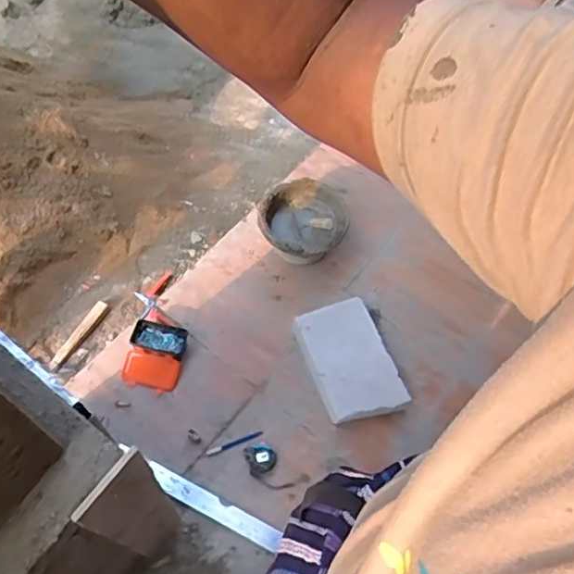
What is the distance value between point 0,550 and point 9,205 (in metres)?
1.161

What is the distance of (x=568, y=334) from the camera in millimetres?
215

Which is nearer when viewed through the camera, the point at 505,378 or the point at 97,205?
the point at 505,378

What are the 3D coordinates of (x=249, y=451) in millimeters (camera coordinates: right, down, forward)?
(-92, 402, 1429)

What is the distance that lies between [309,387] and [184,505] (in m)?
0.418

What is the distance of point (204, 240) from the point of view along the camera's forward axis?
1783 millimetres

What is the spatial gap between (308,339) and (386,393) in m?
0.243

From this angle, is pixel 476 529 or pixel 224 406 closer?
pixel 476 529

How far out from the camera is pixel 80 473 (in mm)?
673

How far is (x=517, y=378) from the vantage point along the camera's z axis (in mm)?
240

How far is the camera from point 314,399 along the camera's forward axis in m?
1.511

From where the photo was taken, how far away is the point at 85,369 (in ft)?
5.032

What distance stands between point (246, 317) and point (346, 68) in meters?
1.366

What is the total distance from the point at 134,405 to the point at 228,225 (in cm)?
64.3

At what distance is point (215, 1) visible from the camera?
243 mm

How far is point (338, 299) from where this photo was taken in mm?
1685

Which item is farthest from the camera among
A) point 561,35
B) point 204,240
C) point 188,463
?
point 204,240

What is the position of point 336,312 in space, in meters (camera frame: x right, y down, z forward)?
(0.136, 0.069, 1.592)

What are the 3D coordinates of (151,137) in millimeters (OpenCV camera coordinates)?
(-451, -497, 1898)

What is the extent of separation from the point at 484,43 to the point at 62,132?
1.658 metres

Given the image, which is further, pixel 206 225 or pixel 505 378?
pixel 206 225

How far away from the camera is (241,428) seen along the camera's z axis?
4.812ft

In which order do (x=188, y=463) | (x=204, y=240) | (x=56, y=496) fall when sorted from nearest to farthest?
(x=56, y=496), (x=188, y=463), (x=204, y=240)
